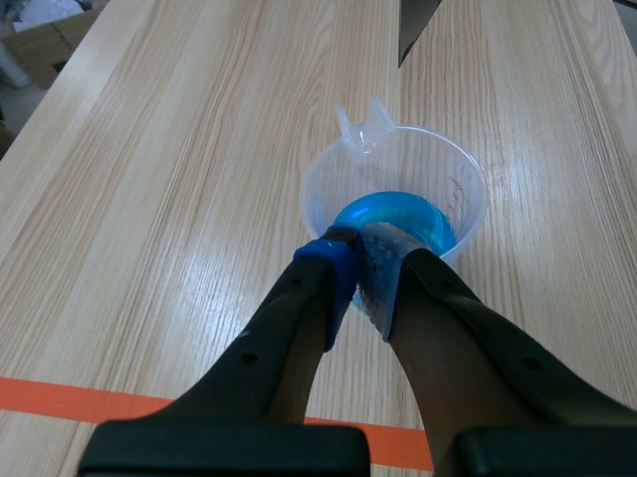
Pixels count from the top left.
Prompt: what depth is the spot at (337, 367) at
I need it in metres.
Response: 0.243 m

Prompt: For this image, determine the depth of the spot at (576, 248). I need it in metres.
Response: 0.259 m

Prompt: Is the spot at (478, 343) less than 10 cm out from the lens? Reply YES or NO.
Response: YES

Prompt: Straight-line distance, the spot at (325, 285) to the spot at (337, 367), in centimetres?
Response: 16.0 cm

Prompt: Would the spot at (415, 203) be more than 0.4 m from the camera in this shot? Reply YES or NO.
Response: NO

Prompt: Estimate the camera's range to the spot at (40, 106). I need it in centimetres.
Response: 44.0 cm

